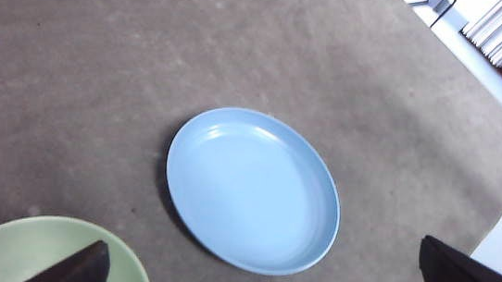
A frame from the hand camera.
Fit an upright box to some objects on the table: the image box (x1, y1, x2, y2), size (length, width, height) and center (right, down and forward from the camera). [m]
blue plate: [167, 108, 340, 275]; [0.194, 0.186, 0.020]; [0.008, 0.050, 0.458] m

